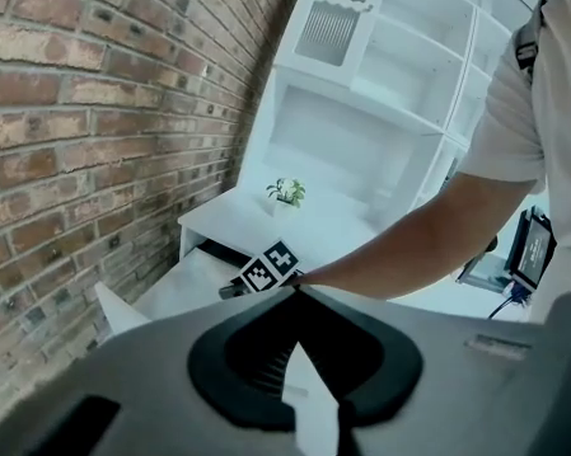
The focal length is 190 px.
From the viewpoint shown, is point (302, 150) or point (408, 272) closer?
point (408, 272)

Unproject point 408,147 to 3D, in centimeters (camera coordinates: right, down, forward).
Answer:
(62.4, -38.5, 80.7)

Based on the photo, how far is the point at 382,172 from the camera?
0.893 meters

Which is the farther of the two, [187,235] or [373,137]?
[373,137]

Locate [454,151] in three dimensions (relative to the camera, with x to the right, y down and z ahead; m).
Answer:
(0.760, -0.313, 0.643)

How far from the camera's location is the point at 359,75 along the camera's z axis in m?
0.681

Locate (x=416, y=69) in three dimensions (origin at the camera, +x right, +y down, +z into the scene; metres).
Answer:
(0.626, -0.724, 0.604)

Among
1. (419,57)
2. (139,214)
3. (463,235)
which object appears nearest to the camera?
(463,235)

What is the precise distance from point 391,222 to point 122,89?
101.1 centimetres

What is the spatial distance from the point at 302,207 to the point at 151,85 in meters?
0.659

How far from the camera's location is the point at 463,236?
0.656 ft

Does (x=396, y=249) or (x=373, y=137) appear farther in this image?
(x=373, y=137)

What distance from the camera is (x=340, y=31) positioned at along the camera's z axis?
46.4cm

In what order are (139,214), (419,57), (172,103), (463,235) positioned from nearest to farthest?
(463,235), (172,103), (139,214), (419,57)

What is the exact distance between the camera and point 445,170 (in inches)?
33.20

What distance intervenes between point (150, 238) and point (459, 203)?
760mm

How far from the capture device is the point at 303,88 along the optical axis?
0.741m

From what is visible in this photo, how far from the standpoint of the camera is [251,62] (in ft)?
1.995

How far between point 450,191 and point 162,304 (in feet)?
2.049

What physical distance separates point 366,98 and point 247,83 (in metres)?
0.502

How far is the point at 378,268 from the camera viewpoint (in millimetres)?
262

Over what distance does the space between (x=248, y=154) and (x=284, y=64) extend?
370 mm

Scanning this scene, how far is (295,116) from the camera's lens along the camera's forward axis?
0.841 metres
